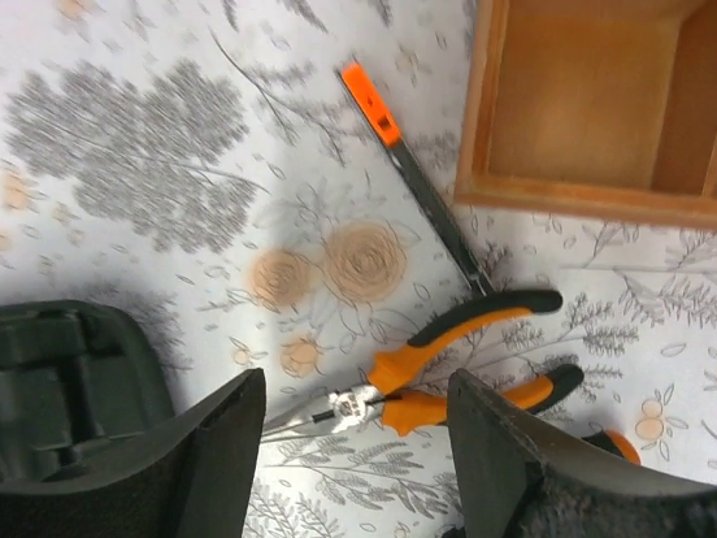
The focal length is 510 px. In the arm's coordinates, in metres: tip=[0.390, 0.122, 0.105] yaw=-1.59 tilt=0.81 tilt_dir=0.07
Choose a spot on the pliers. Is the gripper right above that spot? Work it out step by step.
Pliers: pixel (402, 408)
Spot straight below the gripper: (374, 342)
Offset right in the image ≈ 0.014 m
Offset up in the image ≈ -0.028 m
Image right, in the arm's axes = (cos(yaw), sin(yaw)) = (cos(-1.59), sin(-1.59)) = (-0.019, -1.000)
Image up, in the arm's axes = (-sin(yaw), cos(yaw)) = (1.000, -0.019)
Move = offset right * image right + offset up * image up = 0.014 * (-0.019, -1.000) + (-0.028) * (1.000, -0.019) = (-0.028, -0.013) m
Target = tip + move = (0.390, 0.122) + (-0.028, -0.013) = (0.362, 0.109) m
Length of the move = sqrt((-0.028)^2 + (-0.013)^2) = 0.031 m
Lined up (within 0.02 m)? 0.031 >= 0.02, so no
